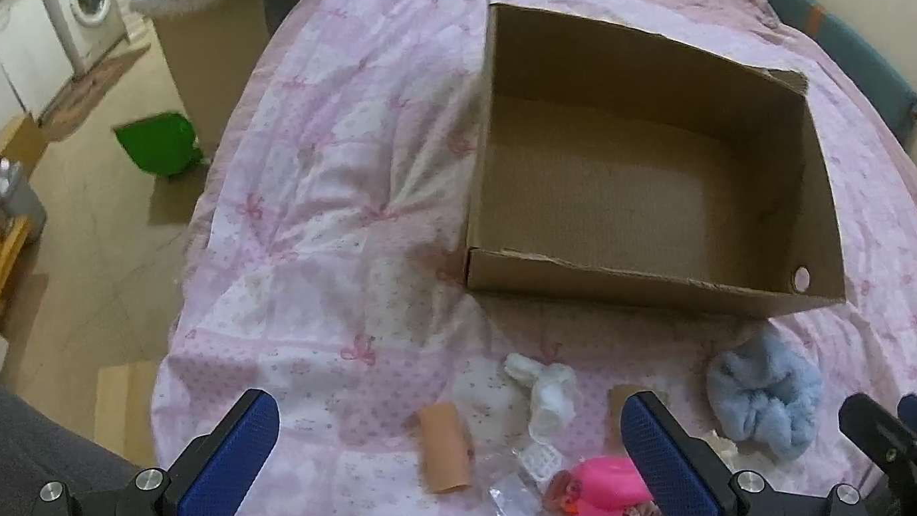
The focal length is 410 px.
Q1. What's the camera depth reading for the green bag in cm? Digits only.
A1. 88

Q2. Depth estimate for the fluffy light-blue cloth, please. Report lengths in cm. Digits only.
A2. 21

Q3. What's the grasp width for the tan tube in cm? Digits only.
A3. 3

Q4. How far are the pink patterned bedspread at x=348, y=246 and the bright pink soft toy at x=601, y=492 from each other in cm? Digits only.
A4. 23

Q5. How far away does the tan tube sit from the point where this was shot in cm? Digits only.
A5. 21

